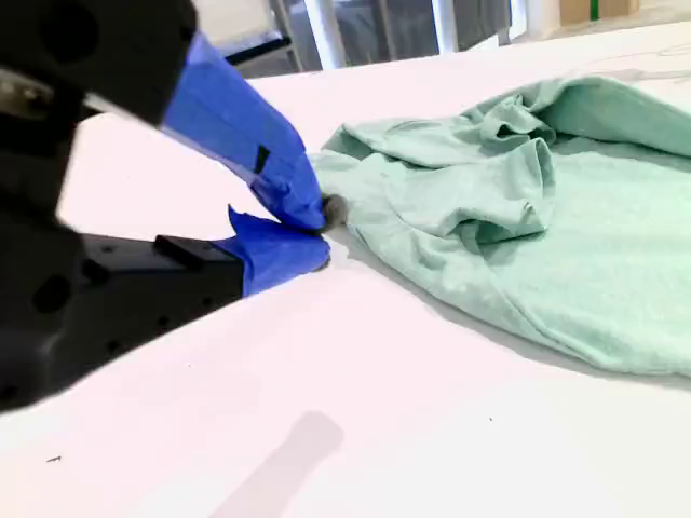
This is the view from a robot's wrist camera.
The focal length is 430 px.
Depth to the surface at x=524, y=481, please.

It's 4.8 in away.

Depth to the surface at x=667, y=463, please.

It's 4.6 in away.

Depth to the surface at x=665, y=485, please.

It's 4.4 in away.

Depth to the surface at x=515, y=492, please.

It's 4.7 in away.

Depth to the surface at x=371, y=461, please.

It's 5.4 in away.

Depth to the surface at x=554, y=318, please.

It's 6.5 in away.

